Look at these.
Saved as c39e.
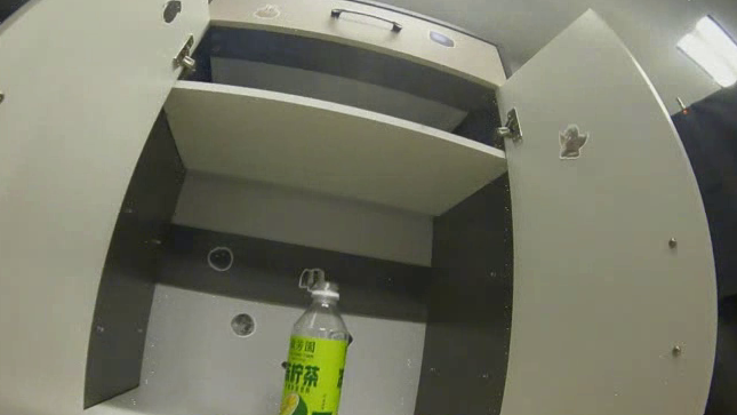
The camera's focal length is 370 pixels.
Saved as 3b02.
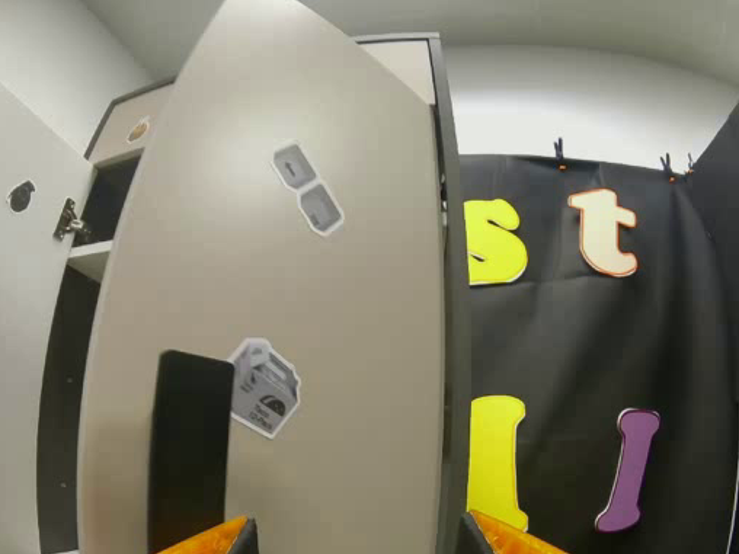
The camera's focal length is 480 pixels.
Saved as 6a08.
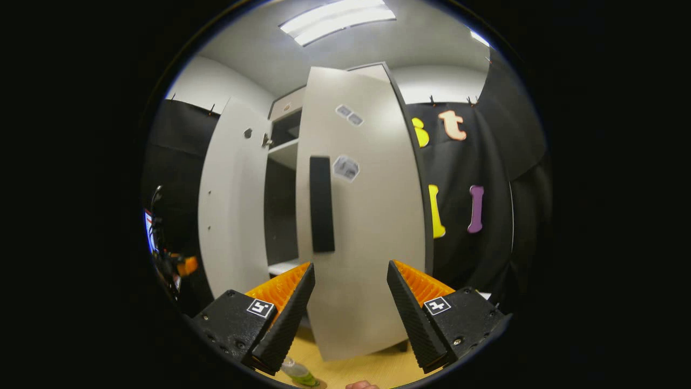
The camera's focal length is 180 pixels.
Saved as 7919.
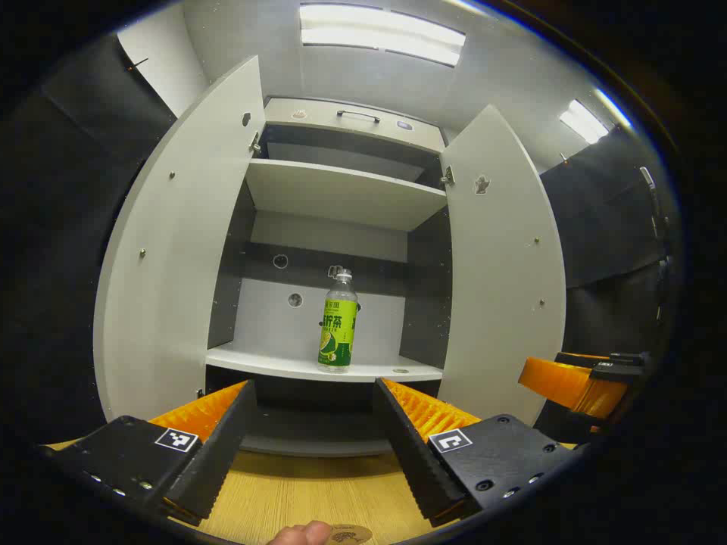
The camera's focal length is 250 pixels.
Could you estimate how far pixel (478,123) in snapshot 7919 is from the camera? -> 380 millimeters.
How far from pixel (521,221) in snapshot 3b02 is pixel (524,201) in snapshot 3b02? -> 70 millimeters.
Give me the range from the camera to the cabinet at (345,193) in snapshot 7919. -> 537 millimeters.
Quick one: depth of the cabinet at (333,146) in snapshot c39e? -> 499 millimeters.
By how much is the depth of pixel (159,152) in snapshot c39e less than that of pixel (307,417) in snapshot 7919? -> 78 millimeters.
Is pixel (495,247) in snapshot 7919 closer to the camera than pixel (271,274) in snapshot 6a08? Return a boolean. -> True
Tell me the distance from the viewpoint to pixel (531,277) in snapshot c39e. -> 384 millimeters.
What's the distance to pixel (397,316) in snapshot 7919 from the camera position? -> 691 millimeters.
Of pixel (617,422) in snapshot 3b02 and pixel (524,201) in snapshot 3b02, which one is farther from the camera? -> Pixel (524,201) in snapshot 3b02.
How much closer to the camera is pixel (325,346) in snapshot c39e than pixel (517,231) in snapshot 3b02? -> 754 millimeters.
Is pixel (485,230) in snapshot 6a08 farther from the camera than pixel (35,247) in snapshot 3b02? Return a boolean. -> True
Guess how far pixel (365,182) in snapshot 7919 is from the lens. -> 490 millimeters.
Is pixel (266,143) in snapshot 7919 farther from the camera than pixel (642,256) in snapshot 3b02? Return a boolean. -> False
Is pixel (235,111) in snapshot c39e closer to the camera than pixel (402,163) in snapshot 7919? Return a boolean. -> True
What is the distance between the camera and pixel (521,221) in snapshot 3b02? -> 1088 millimeters.
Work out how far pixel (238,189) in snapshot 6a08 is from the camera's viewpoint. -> 493 millimeters.
